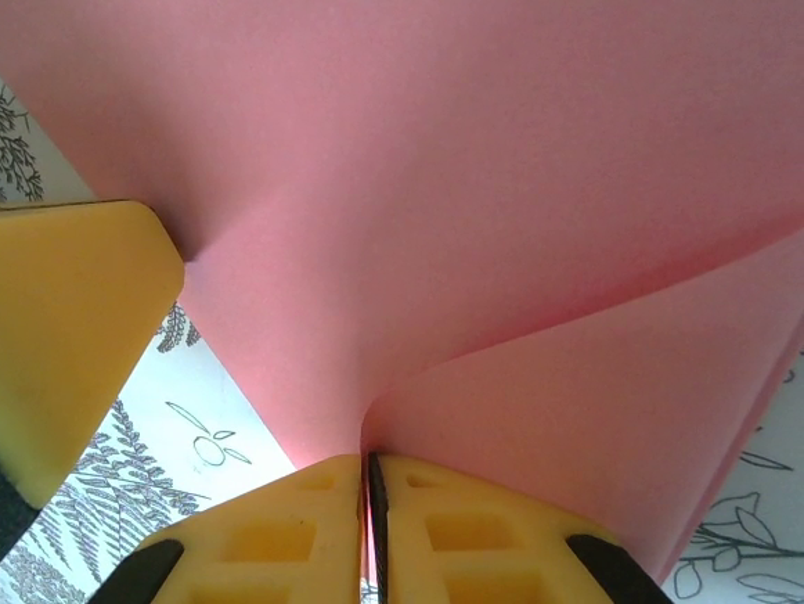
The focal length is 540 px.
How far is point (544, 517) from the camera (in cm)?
6.7
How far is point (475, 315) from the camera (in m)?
0.072
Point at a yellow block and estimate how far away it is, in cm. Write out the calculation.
Position in the image: (46, 299)
Endpoints: (50, 205), (50, 495)
Size in pixels = 495 - 205 = 290 px
Real size ≈ 3.6 cm
Distance from the camera = focal length * real size / size in pixels = 540 * 3.6 / 290 = 6.7 cm
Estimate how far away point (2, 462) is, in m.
0.058
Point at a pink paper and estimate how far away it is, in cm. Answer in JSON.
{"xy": [414, 154], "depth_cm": 6.6}
